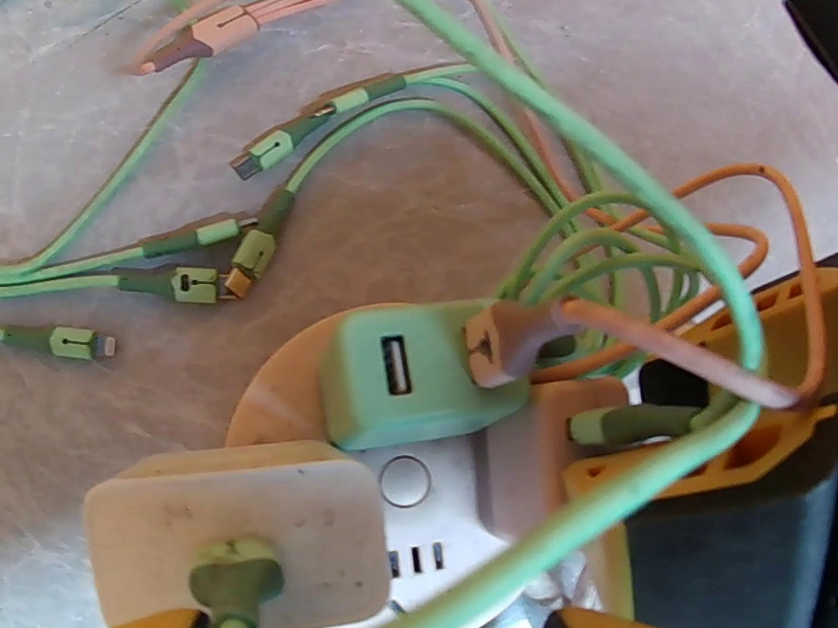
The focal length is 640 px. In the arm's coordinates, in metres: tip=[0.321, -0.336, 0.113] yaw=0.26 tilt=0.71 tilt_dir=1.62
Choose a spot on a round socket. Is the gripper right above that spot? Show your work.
Round socket: pixel (413, 485)
Going straight down, the gripper lands at: (325, 607)
Error right in the picture ≈ 0.037 m
Error up in the picture ≈ 0.016 m
Picture right, in the arm's axes = (cos(yaw), sin(yaw)) = (cos(0.26), sin(0.26)) = (0.966, 0.257)
Picture up, in the arm's axes = (-sin(yaw), cos(yaw)) = (-0.257, 0.966)
Move = error right × picture right + error up × picture up = 0.037 × (0.966, 0.257) + 0.016 × (-0.257, 0.966) = (0.032, 0.025) m
New position = tip + move = (0.321, -0.336) + (0.032, 0.025) = (0.353, -0.311) m
Length of the move = √(0.032² + 0.025²) = 0.041 m
Lined up (within 0.02 m)? 0.041 ≥ 0.02, so no
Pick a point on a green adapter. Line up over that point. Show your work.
Green adapter: pixel (413, 375)
Going straight down, the gripper lands at: (325, 607)
Error right in the picture ≈ 0.023 m
Error up in the picture ≈ 0.040 m
Picture right, in the arm's axes = (cos(yaw), sin(yaw)) = (cos(0.26), sin(0.26)) = (0.966, 0.257)
Picture up, in the arm's axes = (-sin(yaw), cos(yaw)) = (-0.257, 0.966)
Move = error right × picture right + error up × picture up = 0.023 × (0.966, 0.257) + 0.040 × (-0.257, 0.966) = (0.012, 0.045) m
New position = tip + move = (0.321, -0.336) + (0.012, 0.045) = (0.333, -0.291) m
Length of the move = √(0.012² + 0.045²) = 0.047 m
Lined up to begin with (within 0.02 m)? 0.047 ≥ 0.02, so no
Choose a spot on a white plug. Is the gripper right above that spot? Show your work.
White plug: pixel (238, 528)
Going straight down, the gripper lands at: (325, 607)
Error right in the picture ≈ -0.012 m
Error up in the picture ≈ 0.012 m
Picture right, in the arm's axes = (cos(yaw), sin(yaw)) = (cos(0.26), sin(0.26)) = (0.966, 0.257)
Picture up, in the arm's axes = (-sin(yaw), cos(yaw)) = (-0.257, 0.966)
Move = error right × picture right + error up × picture up = -0.012 × (0.966, 0.257) + 0.012 × (-0.257, 0.966) = (-0.015, 0.009) m
New position = tip + move = (0.321, -0.336) + (-0.015, 0.009) = (0.306, -0.327) m
Length of the move = √((-0.015)² + 0.009²) = 0.017 m
Lined up (within 0.02 m)? 0.017 < 0.02, so yes
